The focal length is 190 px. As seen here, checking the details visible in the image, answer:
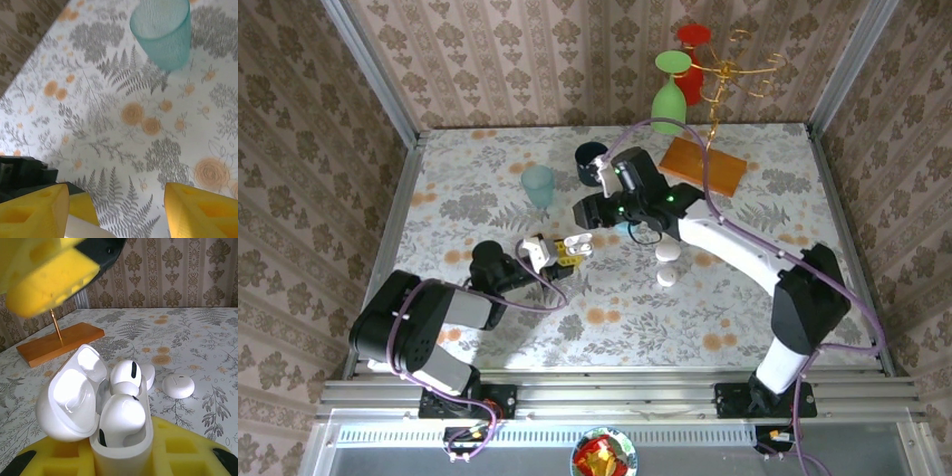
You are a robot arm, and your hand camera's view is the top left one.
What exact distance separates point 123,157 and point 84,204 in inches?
6.33

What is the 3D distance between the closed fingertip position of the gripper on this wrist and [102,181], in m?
0.231

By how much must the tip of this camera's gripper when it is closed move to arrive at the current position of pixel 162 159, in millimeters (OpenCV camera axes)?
(65, 24, 191)

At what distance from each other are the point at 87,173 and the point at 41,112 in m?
0.188

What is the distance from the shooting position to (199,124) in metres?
0.279

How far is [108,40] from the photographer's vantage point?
16.07 inches

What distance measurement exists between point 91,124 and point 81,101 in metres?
0.058

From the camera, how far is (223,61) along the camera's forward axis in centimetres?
29.3

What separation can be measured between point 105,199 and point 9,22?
0.519 metres

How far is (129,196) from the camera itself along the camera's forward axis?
0.288m

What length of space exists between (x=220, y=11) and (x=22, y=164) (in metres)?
0.368

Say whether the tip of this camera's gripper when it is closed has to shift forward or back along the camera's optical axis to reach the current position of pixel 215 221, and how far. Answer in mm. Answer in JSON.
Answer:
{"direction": "back", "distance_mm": 34}

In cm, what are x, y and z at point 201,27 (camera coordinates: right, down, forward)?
(13.8, -15.5, 32.7)

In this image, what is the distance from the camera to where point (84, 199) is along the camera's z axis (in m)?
0.159

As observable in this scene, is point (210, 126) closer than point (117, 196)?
Yes

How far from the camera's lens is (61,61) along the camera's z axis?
1.486 feet

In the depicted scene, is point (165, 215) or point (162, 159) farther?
point (162, 159)

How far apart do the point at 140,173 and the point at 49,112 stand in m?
0.240

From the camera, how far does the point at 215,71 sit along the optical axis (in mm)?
293

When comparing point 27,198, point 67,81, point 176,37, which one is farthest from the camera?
point 67,81

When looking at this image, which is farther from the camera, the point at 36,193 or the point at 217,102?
the point at 217,102

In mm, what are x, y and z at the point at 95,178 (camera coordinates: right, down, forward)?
(-38, 99, 320)

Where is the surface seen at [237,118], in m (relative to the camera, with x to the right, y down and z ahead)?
(0.159, 0.000, 0.261)

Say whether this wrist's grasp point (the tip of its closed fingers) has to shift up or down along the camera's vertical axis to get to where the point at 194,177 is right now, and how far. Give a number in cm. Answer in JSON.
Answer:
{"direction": "down", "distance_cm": 4.3}

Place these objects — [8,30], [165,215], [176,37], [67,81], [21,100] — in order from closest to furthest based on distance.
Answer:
[176,37], [165,215], [67,81], [21,100], [8,30]

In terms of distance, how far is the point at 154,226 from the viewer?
0.261m

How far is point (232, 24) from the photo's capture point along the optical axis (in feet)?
1.001
